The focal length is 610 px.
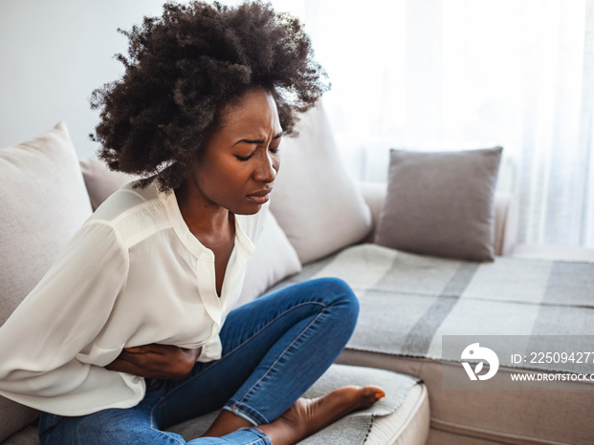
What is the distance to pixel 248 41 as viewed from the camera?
41.5 inches

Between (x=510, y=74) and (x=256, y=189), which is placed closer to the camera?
(x=256, y=189)

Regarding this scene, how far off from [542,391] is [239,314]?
2.32 feet

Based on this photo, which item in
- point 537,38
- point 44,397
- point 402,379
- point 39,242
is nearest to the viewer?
point 44,397

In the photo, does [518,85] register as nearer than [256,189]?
No

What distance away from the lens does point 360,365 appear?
5.18 ft

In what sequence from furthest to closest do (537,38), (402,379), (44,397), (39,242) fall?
1. (537,38)
2. (402,379)
3. (39,242)
4. (44,397)

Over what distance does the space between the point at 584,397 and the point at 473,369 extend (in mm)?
242

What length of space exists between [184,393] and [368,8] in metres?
2.09

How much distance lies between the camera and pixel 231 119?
1046 millimetres

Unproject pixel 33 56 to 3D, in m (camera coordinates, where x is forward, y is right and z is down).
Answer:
(1.73, -0.75, -0.47)

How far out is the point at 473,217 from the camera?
216 centimetres

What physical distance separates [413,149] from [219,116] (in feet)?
5.35

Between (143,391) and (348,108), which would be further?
(348,108)

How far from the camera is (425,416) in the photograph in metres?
1.45

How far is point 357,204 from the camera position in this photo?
2.31 metres

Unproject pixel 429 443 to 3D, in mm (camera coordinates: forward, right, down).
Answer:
(1522, 329, 548)

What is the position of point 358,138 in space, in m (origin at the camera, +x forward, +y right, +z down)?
(2.95, 0.29, -0.40)

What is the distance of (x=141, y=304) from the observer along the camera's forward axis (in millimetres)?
1027

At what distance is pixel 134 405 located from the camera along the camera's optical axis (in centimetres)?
112

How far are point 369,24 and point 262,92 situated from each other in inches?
73.3

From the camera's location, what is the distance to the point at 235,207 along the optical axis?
1.09 m

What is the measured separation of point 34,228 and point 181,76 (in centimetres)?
46
